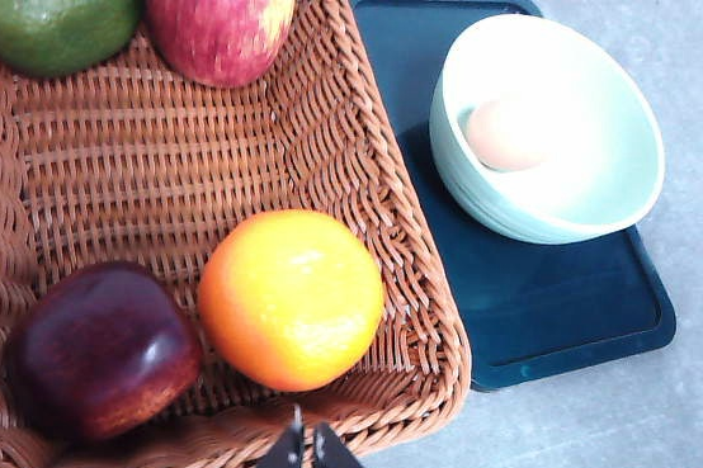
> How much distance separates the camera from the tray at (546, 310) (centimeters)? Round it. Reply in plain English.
The z-distance from the camera to the tray at (546, 310) is 34 centimeters.
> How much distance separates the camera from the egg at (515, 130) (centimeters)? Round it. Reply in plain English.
The z-distance from the camera to the egg at (515, 130) is 37 centimeters.
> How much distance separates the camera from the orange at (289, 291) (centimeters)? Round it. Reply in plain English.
The z-distance from the camera to the orange at (289, 291) is 22 centimeters.
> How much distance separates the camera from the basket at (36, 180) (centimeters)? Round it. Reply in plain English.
The z-distance from the camera to the basket at (36, 180) is 26 centimeters.
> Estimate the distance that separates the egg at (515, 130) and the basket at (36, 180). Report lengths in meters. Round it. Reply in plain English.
A straight line from the egg at (515, 130) to the basket at (36, 180) would be 0.28 meters long.
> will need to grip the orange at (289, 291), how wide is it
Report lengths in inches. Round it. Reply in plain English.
The orange at (289, 291) is approximately 3 inches in width.
